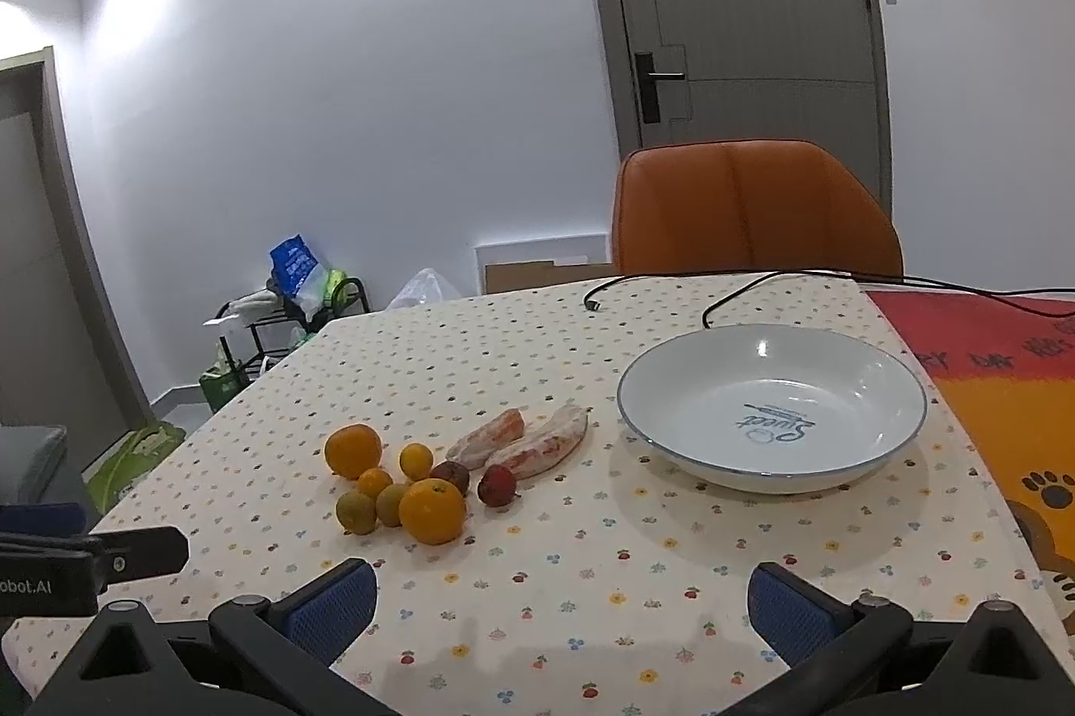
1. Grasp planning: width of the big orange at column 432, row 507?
roughly 3.9 centimeters
